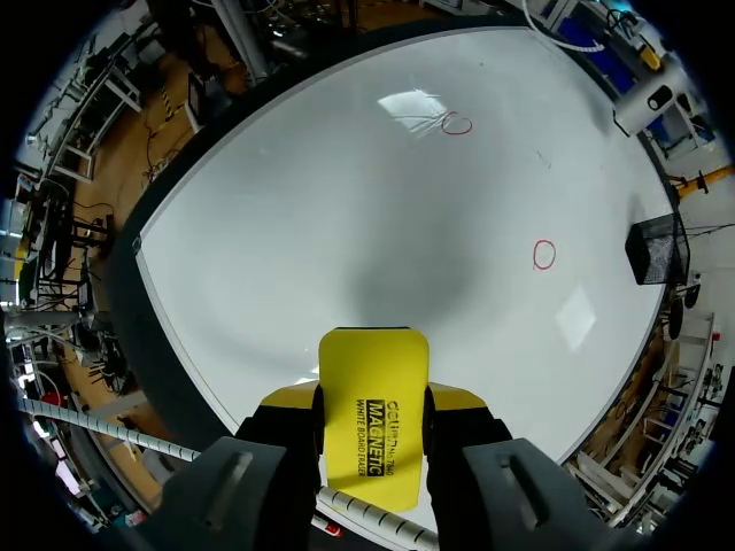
camera range to pixel (x=424, y=344): 10 cm
pixel (x=502, y=365) z distance from camera: 19 cm
depth at pixel (x=257, y=304): 19 cm
farther of pixel (x=255, y=405) and pixel (x=402, y=459): pixel (x=255, y=405)
